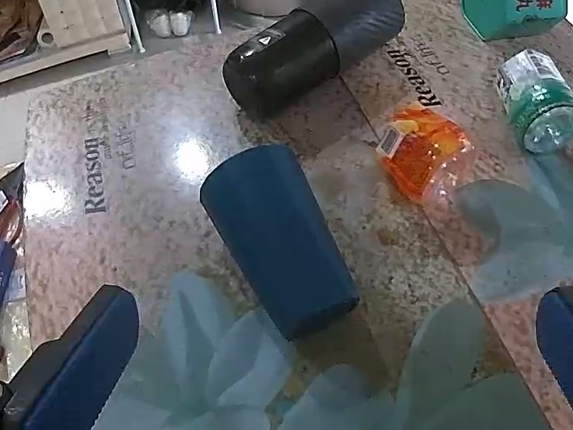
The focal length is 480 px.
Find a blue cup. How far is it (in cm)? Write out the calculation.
Position in the image: (261, 207)
Opposite edges: (238, 264), (323, 216)
Size in the image = sqrt((323 - 238)**2 + (264 - 216)**2) = 98 px
Real size ~ 6.2 cm
Distance from the camera = focal length * real size / size in the image = 480 * 6.2 / 98 = 30.4 cm
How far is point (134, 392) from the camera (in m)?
0.27
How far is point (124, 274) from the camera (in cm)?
32.6
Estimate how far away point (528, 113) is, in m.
0.38
